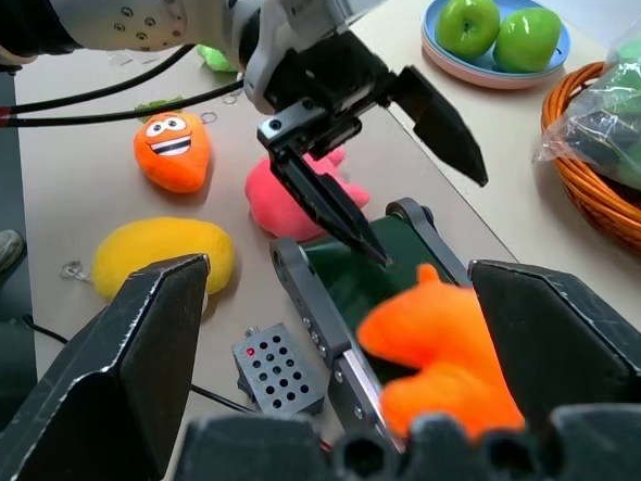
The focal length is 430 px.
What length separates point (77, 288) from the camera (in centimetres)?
32.2

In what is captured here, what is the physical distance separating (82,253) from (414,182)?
30.6cm

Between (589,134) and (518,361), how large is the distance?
1.145ft

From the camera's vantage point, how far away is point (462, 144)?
0.816 feet

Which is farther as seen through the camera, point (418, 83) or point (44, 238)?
point (44, 238)

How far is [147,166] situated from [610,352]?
0.37m

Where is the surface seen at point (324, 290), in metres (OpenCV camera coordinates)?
(0.002, 0.031, 0.271)

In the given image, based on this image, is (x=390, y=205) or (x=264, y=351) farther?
(x=390, y=205)

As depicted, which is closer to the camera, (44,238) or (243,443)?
(243,443)

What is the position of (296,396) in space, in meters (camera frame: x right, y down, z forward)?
(-0.015, 0.096, 0.261)

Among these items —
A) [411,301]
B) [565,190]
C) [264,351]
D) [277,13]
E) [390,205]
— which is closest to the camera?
[277,13]

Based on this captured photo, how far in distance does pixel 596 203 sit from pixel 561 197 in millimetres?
87

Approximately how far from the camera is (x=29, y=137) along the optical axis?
0.42 meters

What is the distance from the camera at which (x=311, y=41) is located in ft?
0.69

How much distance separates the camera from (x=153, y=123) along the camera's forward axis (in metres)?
0.38

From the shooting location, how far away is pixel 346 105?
241 mm

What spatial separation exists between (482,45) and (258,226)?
0.36 meters

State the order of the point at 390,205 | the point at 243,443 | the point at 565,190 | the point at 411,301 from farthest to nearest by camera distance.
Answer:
the point at 565,190, the point at 390,205, the point at 411,301, the point at 243,443

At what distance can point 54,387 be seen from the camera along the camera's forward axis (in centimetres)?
5.4

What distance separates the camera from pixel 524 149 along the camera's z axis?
473mm

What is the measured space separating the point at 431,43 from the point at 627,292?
360 millimetres

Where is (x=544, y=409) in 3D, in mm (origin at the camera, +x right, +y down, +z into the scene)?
(40, 31, 77)

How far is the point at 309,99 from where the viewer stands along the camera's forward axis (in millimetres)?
235
